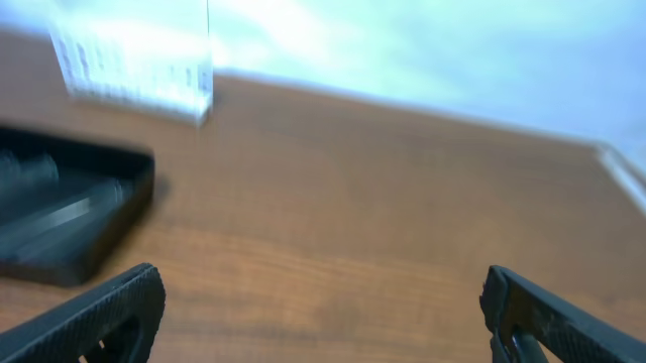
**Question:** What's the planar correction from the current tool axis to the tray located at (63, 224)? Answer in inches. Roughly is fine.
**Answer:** Left by 9 inches and down by 3 inches

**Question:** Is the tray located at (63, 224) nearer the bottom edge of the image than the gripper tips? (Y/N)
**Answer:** N

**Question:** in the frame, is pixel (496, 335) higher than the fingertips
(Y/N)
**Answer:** N

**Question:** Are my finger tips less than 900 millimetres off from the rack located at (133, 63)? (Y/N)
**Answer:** Y

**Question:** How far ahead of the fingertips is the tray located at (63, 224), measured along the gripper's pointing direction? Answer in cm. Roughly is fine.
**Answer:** Around 15 centimetres

